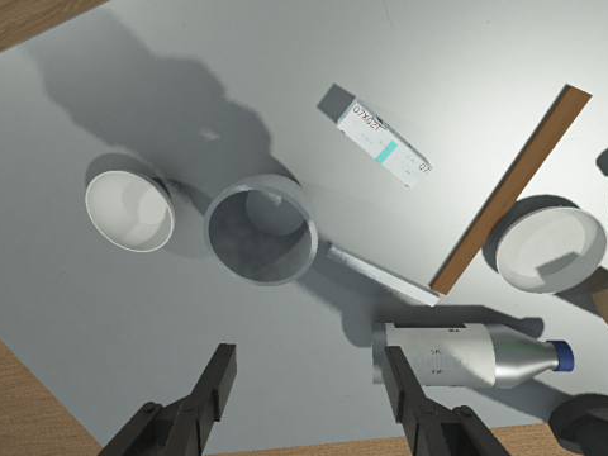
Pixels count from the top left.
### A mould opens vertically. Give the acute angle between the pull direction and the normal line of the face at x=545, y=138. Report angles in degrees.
1 degree

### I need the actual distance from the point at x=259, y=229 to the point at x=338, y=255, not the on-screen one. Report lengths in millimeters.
83mm

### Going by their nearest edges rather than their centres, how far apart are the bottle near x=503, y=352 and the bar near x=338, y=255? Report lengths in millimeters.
18mm

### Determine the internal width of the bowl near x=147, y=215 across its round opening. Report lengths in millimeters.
80mm

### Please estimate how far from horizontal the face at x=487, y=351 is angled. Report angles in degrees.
53 degrees

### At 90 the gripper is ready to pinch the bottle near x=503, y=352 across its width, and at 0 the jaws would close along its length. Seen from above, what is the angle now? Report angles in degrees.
7 degrees

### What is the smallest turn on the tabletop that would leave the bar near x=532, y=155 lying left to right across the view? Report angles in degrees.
70 degrees

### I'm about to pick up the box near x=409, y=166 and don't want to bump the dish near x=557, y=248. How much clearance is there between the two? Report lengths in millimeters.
97mm

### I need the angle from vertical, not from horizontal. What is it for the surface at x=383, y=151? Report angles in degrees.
90 degrees

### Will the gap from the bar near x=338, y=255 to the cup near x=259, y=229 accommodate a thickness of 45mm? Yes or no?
no

